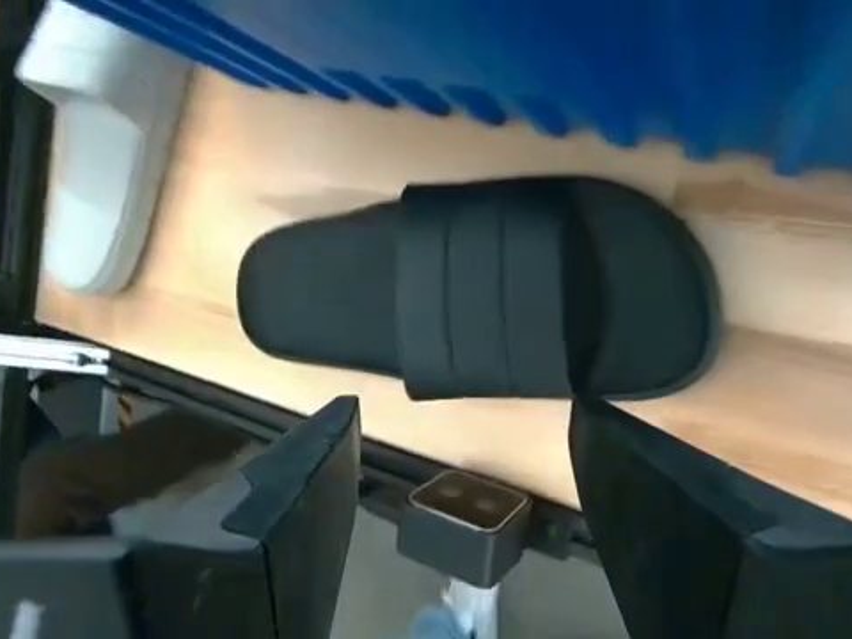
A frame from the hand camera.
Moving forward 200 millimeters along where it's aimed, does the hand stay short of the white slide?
yep
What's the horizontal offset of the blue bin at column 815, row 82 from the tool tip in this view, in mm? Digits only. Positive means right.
+85
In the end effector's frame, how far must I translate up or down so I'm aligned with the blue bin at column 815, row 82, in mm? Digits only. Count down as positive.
-61
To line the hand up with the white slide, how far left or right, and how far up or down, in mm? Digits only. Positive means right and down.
(-205, -70)
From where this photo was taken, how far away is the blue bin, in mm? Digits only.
137
